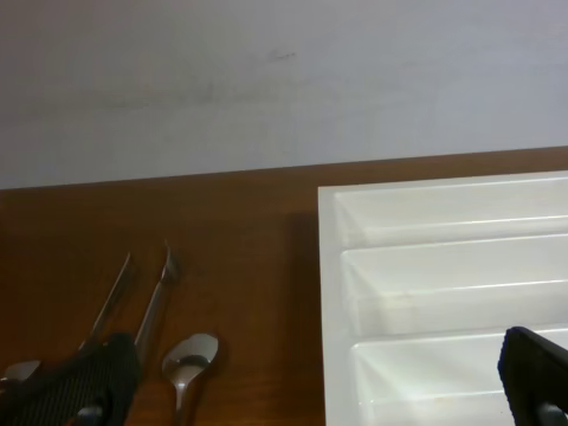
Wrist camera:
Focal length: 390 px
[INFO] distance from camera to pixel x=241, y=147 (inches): 24.6
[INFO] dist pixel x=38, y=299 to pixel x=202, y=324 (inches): 7.4
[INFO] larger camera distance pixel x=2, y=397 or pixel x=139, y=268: pixel x=139, y=268
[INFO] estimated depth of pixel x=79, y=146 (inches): 25.3
